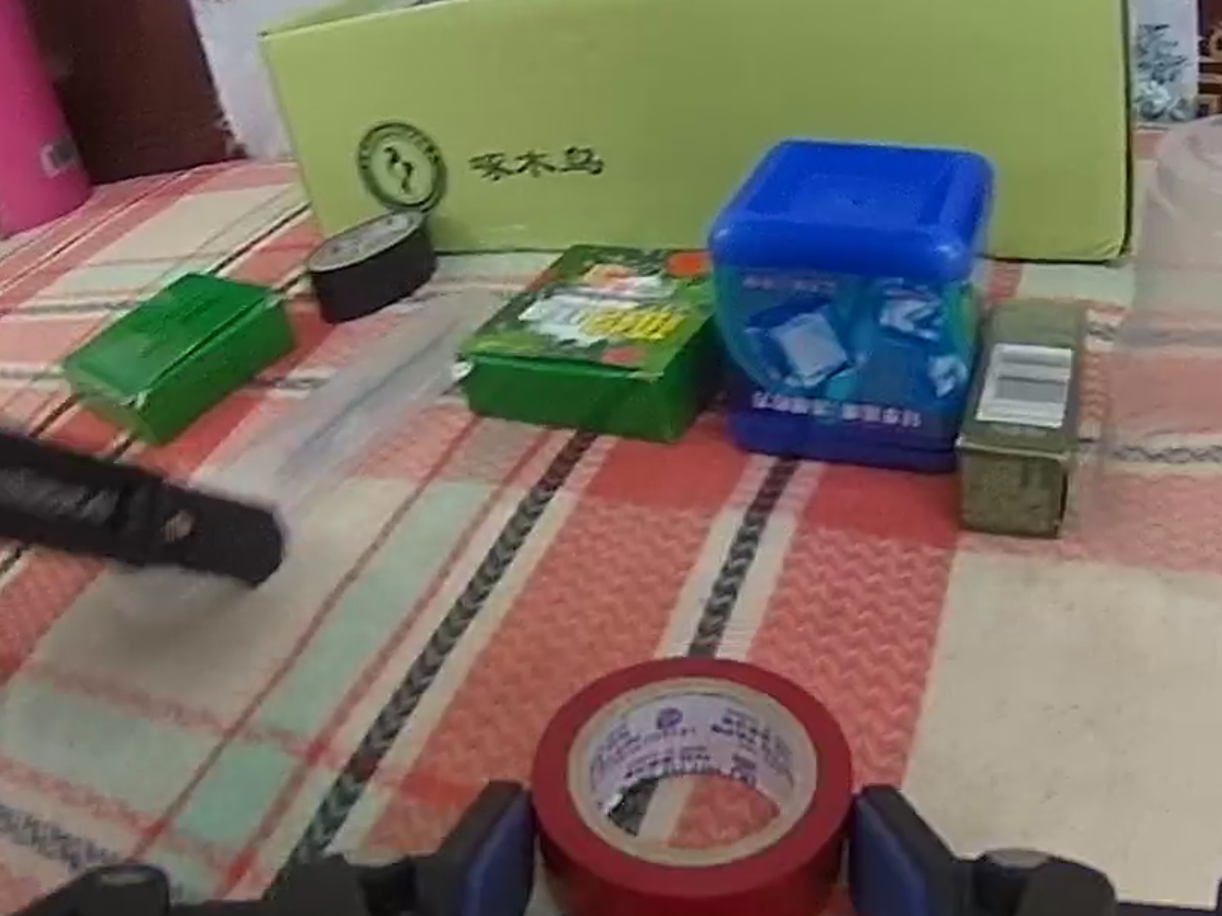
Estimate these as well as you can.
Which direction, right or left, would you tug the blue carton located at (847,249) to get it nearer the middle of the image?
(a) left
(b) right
a
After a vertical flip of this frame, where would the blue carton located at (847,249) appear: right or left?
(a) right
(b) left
a
